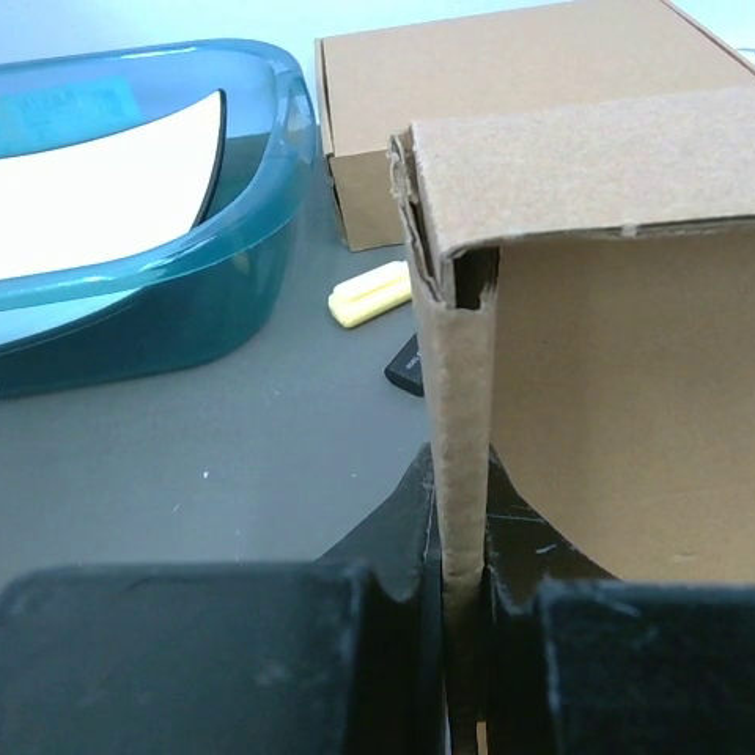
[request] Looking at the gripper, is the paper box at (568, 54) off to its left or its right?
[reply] Right
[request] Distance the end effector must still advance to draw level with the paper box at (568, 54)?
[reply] Around 33.7 centimetres
